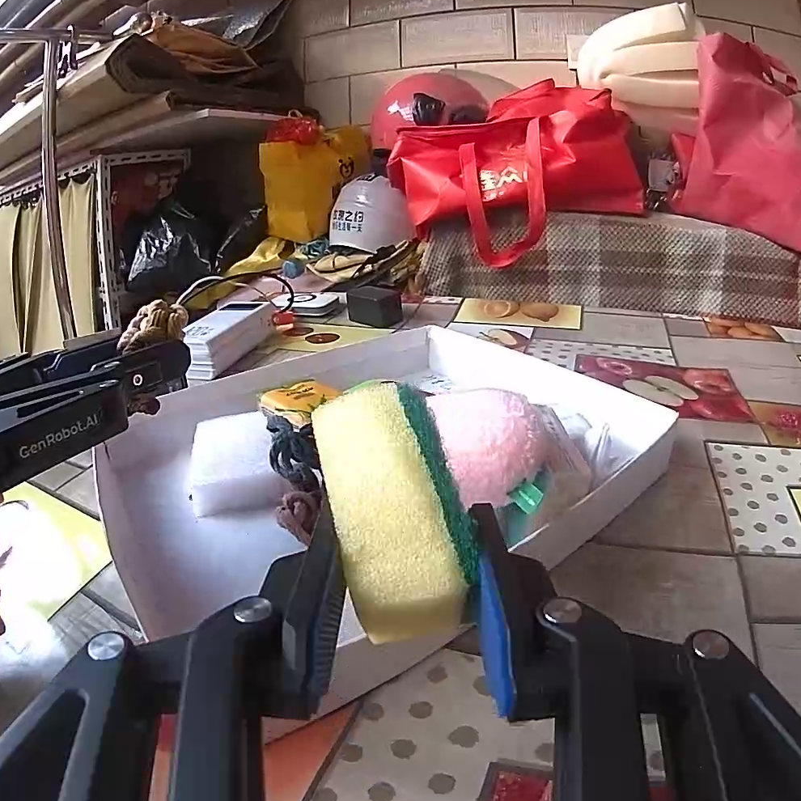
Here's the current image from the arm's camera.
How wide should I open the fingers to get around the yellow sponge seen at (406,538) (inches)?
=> Best guess: 1.1 in.
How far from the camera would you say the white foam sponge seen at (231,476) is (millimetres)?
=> The white foam sponge seen at (231,476) sits about 269 mm away.
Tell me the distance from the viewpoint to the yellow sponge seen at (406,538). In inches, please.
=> Approximately 3.9 in.
